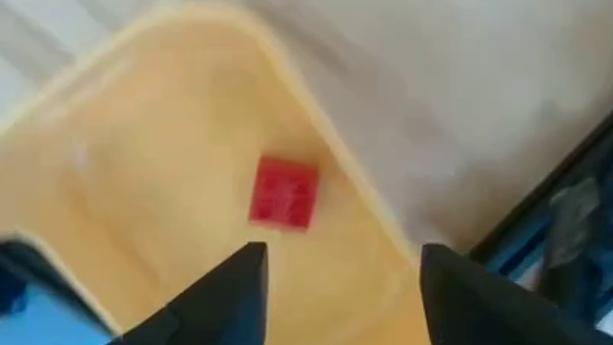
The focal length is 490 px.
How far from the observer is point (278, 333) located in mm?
291

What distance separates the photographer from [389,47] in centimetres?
25.2

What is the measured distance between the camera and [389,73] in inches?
10.07

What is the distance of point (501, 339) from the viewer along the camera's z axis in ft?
0.25

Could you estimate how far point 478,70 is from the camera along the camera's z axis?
0.26 m

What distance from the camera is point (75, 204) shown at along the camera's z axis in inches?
9.94

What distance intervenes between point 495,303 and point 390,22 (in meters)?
0.20

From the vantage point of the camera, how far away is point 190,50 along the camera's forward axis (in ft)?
0.78

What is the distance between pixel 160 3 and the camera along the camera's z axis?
244mm

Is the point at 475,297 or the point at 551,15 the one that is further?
the point at 551,15

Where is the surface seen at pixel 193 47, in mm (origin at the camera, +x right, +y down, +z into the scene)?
(-54, -60, 237)

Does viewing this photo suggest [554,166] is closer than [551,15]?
No

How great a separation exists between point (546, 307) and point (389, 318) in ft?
0.71

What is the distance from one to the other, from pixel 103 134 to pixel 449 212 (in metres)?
0.19

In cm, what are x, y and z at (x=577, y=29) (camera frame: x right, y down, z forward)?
(13.9, -7.3, 25.2)

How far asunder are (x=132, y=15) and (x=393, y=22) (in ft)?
0.43

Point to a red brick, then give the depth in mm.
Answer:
(281, 193), 249 mm

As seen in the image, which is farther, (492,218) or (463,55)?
(492,218)
